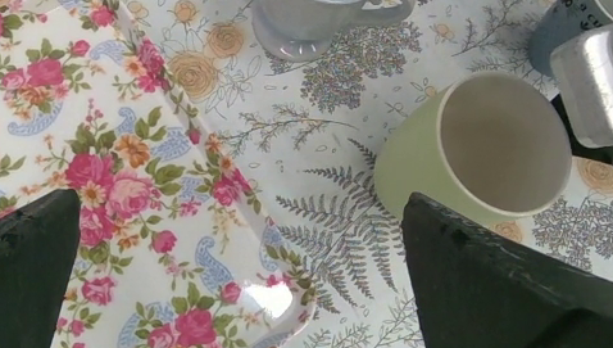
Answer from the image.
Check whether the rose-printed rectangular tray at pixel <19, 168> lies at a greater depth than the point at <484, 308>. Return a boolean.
true

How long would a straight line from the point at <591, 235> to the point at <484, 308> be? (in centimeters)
Somewhere around 38.1 centimeters.

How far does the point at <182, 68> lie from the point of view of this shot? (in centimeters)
About 39.8 centimeters from the camera.

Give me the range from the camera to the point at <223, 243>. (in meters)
0.364 meters or so.

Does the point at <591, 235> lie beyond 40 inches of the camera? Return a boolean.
false

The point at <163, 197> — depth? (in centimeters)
Estimated at 36.3 centimeters.

